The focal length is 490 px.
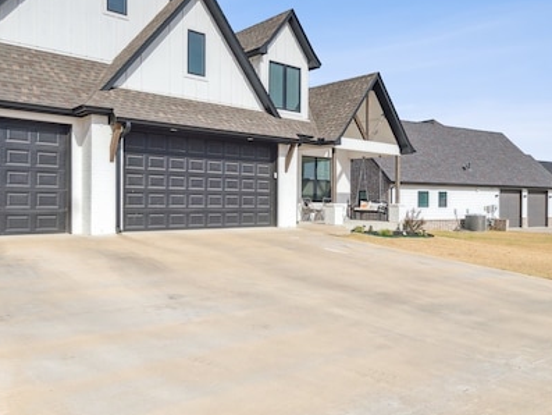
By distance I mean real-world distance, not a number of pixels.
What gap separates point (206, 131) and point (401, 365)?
11.1 metres

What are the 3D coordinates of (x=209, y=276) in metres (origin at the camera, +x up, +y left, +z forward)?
(-1.34, 1.31, 9.60)

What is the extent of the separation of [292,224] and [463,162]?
22.9 metres

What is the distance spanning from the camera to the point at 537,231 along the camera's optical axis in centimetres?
3405

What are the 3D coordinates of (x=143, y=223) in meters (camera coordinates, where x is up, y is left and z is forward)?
(-0.47, 4.02, 14.72)

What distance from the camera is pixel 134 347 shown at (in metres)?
5.73

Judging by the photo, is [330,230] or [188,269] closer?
[188,269]

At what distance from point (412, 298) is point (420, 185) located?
974 inches

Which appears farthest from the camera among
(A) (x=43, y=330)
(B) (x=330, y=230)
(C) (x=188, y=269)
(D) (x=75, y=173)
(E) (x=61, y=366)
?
(B) (x=330, y=230)

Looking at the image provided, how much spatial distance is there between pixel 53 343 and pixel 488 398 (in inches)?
185

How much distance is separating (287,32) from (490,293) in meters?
14.5

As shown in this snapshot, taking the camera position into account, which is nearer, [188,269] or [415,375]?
[415,375]

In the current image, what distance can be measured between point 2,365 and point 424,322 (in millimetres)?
5712

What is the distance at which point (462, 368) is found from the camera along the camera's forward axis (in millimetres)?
5760

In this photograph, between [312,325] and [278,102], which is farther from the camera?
[278,102]

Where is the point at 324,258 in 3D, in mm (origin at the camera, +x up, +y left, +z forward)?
(-1280, -1230, 12617)

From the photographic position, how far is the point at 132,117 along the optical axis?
45.1 ft

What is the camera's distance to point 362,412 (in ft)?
14.6

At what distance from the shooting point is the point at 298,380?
200 inches

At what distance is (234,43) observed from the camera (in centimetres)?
1733

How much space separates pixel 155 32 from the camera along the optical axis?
15.1 metres

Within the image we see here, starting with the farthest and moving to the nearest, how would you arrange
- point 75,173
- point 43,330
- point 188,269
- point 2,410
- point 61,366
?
point 75,173 > point 188,269 > point 43,330 > point 61,366 > point 2,410

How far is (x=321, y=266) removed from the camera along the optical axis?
11493mm
